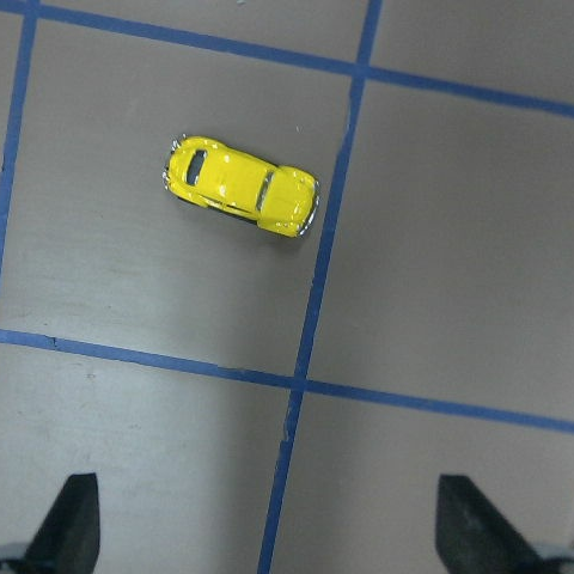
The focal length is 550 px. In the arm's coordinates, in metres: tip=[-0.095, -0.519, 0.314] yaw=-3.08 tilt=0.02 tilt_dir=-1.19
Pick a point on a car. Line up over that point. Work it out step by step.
Car: pixel (213, 176)
Where the gripper would land: (240, 321)
Gap right in the image ≈ -0.020 m
Gap up in the image ≈ 0.120 m
Image right, in the arm's axes = (cos(yaw), sin(yaw)) = (cos(-3.08), sin(-3.08)) = (-0.998, -0.062)
Image up, in the arm's axes = (-sin(yaw), cos(yaw)) = (0.062, -0.998)
Move = gap right × image right + gap up × image up = -0.020 × (-0.998, -0.062) + 0.120 × (0.062, -0.998) = (0.027, -0.119) m
Goal = tip + move = (-0.095, -0.519) + (0.027, -0.119) = (-0.068, -0.638) m
Length of the move = √(0.027² + (-0.119)²) = 0.122 m
Lined up already (within 0.02 m)? 0.122 ≥ 0.02, so no
